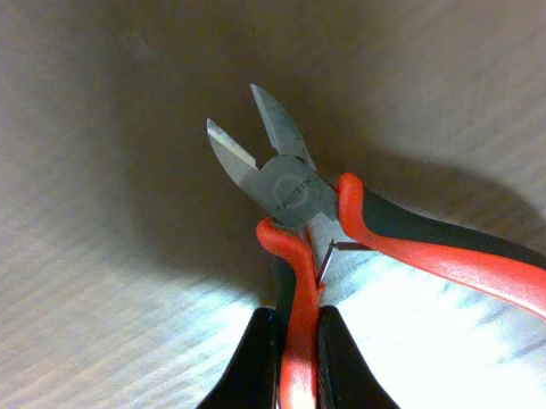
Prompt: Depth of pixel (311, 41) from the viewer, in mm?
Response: Approx. 81 mm

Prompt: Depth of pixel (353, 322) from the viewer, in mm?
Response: Approx. 106 mm

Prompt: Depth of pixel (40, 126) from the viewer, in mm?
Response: Approx. 90 mm

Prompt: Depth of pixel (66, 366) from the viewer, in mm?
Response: Approx. 116 mm

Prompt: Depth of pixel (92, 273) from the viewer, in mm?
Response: Approx. 104 mm

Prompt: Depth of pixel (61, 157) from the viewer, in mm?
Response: Approx. 92 mm

